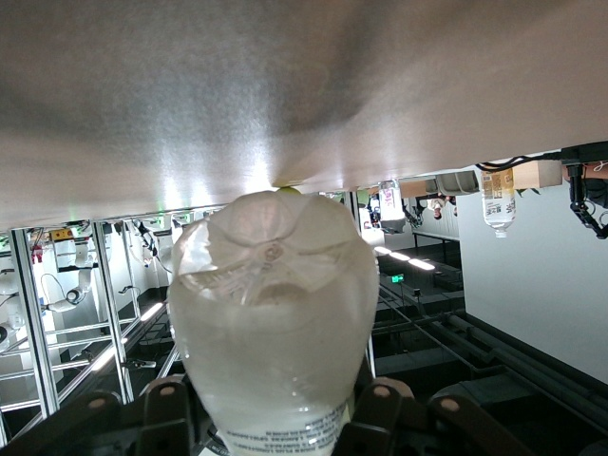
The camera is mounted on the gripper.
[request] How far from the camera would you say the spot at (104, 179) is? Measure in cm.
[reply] 18.4 cm.
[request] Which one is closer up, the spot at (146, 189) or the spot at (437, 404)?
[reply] The spot at (437, 404).
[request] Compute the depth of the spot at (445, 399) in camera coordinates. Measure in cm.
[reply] 10.8 cm.
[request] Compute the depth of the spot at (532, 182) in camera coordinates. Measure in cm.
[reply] 130.7 cm.
